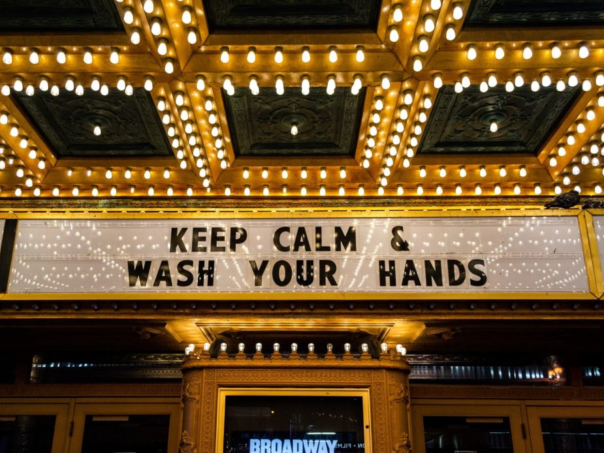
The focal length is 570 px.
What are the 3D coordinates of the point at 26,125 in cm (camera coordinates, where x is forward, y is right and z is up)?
(550, -270, 99)

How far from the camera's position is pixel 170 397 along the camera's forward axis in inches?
250

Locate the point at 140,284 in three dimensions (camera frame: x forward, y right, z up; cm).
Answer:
(528, -152, -54)

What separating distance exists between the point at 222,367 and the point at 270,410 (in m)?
0.58

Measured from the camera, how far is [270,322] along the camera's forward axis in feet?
18.1

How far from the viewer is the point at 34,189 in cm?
638

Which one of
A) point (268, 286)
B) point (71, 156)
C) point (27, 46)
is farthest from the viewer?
point (71, 156)

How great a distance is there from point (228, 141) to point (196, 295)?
1655mm

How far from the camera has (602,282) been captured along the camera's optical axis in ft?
17.2

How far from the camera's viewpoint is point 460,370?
6.74m

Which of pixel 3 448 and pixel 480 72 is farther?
pixel 3 448

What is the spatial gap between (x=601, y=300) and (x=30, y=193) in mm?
6054

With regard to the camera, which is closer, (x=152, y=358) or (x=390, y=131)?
(x=390, y=131)

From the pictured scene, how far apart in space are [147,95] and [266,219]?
160 centimetres

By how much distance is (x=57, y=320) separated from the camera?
17.6ft

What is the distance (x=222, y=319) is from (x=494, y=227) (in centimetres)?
274

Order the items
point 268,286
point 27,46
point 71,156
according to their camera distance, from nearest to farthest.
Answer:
point 27,46
point 268,286
point 71,156

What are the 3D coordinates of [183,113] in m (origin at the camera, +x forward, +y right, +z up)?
(5.12, -1.07, 1.03)

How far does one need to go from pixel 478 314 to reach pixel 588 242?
4.11 feet

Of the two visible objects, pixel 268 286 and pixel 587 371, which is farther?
pixel 587 371

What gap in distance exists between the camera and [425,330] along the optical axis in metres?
5.76

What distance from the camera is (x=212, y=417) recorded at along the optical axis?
5.06m

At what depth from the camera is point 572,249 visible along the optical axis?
5.36 m
